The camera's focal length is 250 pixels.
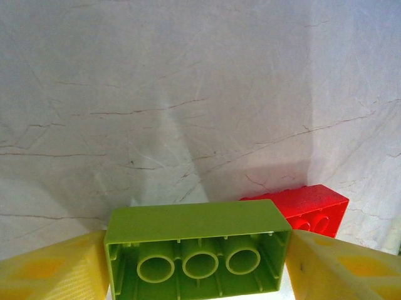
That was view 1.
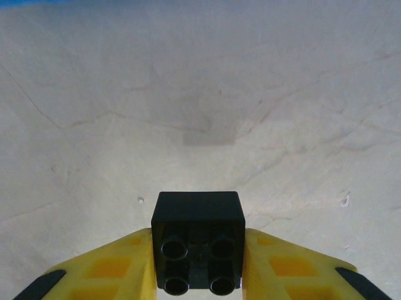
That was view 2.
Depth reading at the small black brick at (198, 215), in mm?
83 millimetres
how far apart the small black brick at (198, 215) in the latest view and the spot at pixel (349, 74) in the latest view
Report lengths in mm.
128 millimetres
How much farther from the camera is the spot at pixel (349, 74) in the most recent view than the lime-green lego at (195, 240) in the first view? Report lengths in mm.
59 millimetres
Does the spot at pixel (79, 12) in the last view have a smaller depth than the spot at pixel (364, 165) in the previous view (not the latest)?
yes
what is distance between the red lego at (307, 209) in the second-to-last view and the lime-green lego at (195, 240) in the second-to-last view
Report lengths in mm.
67 millimetres
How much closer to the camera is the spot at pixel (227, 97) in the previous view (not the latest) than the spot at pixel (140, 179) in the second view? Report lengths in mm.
58 millimetres
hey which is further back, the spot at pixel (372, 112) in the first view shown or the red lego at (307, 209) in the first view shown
the spot at pixel (372, 112) in the first view shown
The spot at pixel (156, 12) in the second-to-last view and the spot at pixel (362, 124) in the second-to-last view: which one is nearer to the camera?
the spot at pixel (156, 12) in the second-to-last view
